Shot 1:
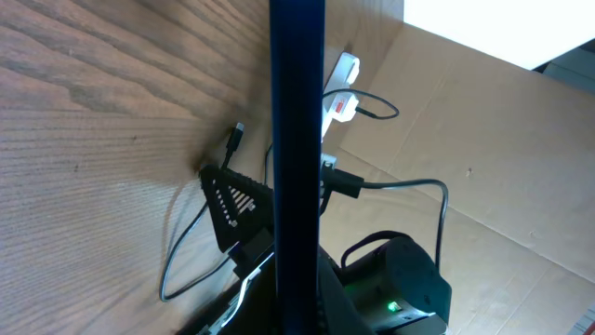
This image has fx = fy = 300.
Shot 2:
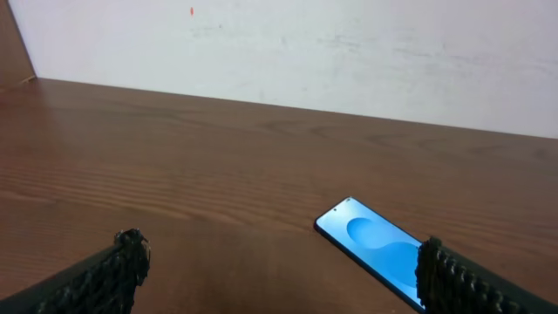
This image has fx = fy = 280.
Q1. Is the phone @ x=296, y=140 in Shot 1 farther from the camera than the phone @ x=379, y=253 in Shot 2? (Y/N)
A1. N

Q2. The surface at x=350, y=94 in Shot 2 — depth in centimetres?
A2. 59.6cm

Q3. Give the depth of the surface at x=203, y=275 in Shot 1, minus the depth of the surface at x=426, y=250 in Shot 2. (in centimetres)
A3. 36.9cm

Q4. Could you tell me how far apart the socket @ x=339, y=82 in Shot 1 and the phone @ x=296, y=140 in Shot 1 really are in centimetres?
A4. 46.8cm

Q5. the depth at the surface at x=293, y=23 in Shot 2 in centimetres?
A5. 53.1cm

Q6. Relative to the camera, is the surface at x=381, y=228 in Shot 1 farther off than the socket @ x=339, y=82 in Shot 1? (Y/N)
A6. Y

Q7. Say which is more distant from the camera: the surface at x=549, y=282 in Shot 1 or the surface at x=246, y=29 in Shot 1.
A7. the surface at x=549, y=282 in Shot 1

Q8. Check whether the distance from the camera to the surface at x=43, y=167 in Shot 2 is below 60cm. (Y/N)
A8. Y

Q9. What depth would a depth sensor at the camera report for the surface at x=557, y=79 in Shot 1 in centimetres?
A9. 77.0cm

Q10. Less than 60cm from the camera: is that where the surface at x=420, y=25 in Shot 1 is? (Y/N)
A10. N

